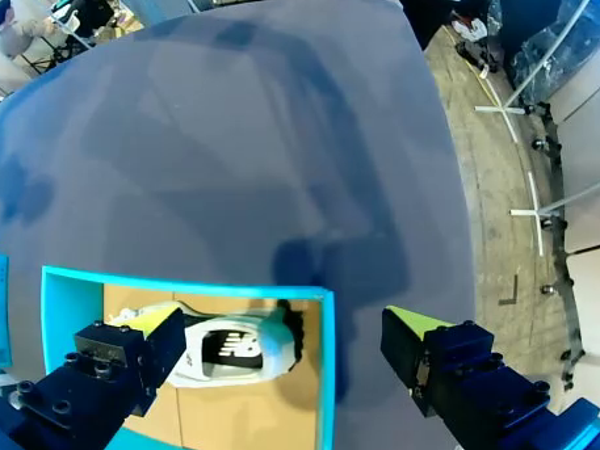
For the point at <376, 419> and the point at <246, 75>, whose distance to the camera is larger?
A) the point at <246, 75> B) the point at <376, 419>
A
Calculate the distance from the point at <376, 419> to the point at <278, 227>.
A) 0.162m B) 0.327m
B
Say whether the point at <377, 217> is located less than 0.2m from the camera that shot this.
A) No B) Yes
A
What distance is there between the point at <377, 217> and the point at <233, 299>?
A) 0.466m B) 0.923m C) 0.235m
C
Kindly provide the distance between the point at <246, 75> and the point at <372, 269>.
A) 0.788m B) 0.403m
B
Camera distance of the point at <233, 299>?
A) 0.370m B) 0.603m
A
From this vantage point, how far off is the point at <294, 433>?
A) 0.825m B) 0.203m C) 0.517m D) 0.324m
D
